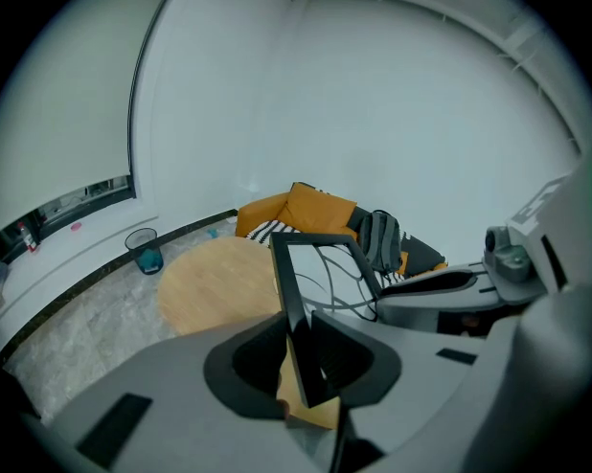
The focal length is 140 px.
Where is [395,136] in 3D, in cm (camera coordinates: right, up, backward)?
(74.0, 75.6, -83.4)

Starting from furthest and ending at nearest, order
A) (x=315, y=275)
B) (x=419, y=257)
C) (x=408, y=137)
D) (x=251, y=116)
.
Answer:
(x=251, y=116) → (x=419, y=257) → (x=408, y=137) → (x=315, y=275)

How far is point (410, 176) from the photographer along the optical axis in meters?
0.898

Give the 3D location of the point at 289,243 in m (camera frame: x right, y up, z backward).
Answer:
(-0.006, -0.007, -0.146)

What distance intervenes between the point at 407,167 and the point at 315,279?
125.7 centimetres

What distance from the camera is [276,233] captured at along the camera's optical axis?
147 mm

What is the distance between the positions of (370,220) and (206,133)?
1.466 meters

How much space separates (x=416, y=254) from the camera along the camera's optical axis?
1016 mm

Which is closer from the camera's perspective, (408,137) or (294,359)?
(294,359)

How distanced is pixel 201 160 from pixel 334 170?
3.676 ft

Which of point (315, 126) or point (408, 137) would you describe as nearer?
point (408, 137)

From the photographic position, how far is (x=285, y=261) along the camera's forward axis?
0.436 feet

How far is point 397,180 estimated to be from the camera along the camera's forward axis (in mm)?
956

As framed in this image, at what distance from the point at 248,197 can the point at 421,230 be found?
1.734m

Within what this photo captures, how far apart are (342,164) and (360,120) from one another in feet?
1.254

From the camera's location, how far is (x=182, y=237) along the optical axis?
1145mm

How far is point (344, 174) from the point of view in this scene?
1.114 m

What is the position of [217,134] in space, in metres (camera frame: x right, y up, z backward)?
(-0.660, 0.871, -0.996)

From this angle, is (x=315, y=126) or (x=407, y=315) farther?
(x=315, y=126)

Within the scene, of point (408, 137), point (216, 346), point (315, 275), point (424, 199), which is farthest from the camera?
point (424, 199)

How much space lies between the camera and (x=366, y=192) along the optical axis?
109.4 cm

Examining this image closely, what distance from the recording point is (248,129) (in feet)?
3.968

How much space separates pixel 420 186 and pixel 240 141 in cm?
162.2
